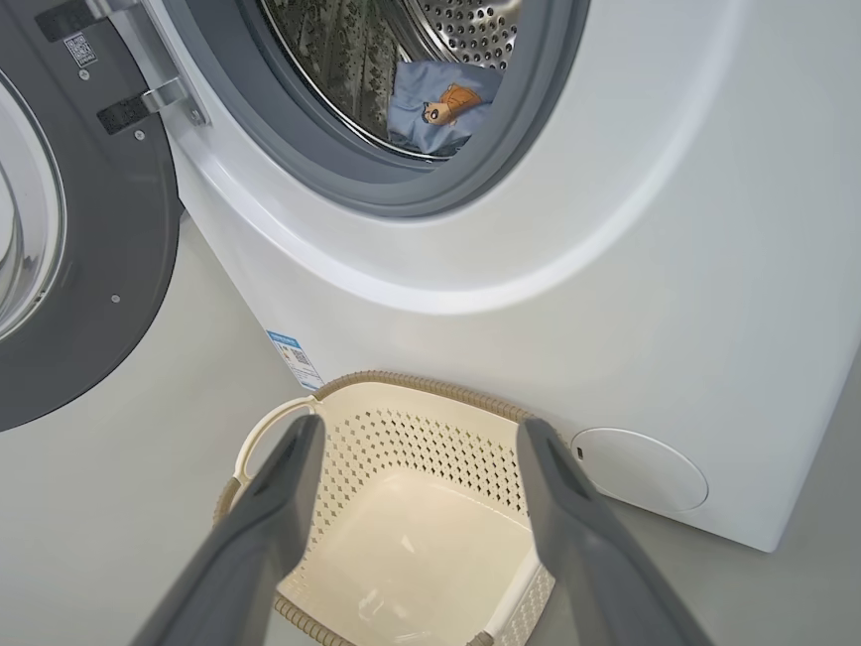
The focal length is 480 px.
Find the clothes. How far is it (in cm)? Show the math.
Location: (441, 107)
Endpoints: (432, 154), (451, 62)
Apparent span = √((451 - 432)² + (154 - 62)²) = 94 px
Actual span ≈ 7.4 cm
Depth = focal length × actual span / apparent span = 480 × 7.4 / 94 = 37.8 cm
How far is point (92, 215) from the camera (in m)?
0.40
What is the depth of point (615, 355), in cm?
30.8
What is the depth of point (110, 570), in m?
0.56
